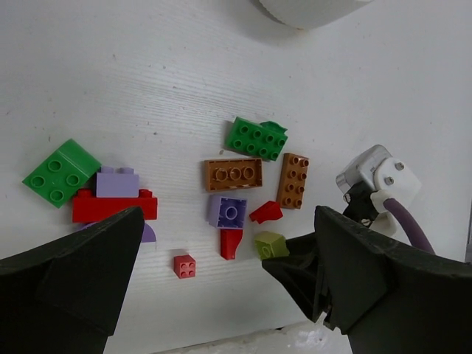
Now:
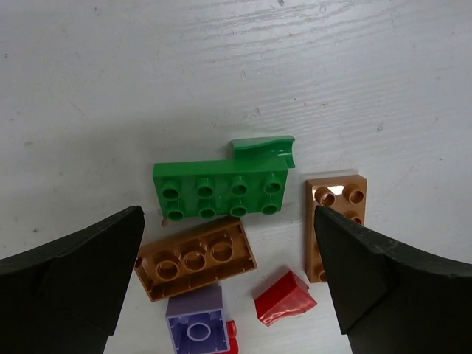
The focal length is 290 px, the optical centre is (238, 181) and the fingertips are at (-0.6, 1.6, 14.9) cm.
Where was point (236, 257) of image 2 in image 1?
[254, 177]
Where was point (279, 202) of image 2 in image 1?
[277, 155]
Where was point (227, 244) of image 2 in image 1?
[252, 169]
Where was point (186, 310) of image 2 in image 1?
[230, 196]
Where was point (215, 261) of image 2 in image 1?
[245, 177]
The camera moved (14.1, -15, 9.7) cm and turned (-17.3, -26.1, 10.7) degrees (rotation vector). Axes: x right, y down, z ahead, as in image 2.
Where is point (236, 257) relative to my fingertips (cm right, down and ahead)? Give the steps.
In image 1: (254, 177)
Lens distortion: small
With the camera's turn undone = (254, 177) rotated by (17.3, 26.1, -10.7) degrees = (395, 60)
Disparity in y = 60 - 257 = -197 px
Pixels from centre = 60 - 181 = -121 px
Depth = (focal length * move down - pixels from centre * move ahead) / disparity = (290 * (-15) - (-121) * 9.7) / (-197) = (-4350 - (-1173.7)) / (-197) = -3176.3 / (-197) = 16.1 cm
Right of the camera = (x - centre x) * depth / focal length = (236 - 238) * 16.1 / 290 = -0.1 cm
Down from the camera = (y - centre y) * depth / focal length = (257 - 181) * 16.1 / 290 = 4.2 cm
From the fingertips = (right, down, depth) - fingertips = (-0.1, 4.2, 16.1) - (-0.6, 1.6, 14.9) = (0.5, 2.6, 1.2) cm
Is that point where the fingertips would close? no
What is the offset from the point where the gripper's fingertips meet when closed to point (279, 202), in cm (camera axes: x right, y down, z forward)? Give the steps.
In image 1: (277, 155)
Lens distortion: small
With the camera's turn undone = (277, 155) rotated by (17.3, 26.1, -10.7) degrees = (426, 21)
Disparity in y = 21 - 202 = -181 px
Pixels from centre = 21 - 181 = -160 px
Depth = (focal length * move down - pixels from centre * move ahead) / disparity = (290 * (-15) - (-160) * 9.7) / (-181) = (-4350 - (-1552)) / (-181) = -2798 / (-181) = 15.5 cm
Right of the camera = (x - centre x) * depth / focal length = (279 - 238) * 15.5 / 290 = 2.2 cm
Down from the camera = (y - centre y) * depth / focal length = (202 - 181) * 15.5 / 290 = 1.1 cm
From the fingertips = (right, down, depth) - fingertips = (2.2, 1.1, 15.5) - (-0.6, 1.6, 14.9) = (2.8, -0.5, 0.6) cm
Is that point where the fingertips would close? maybe
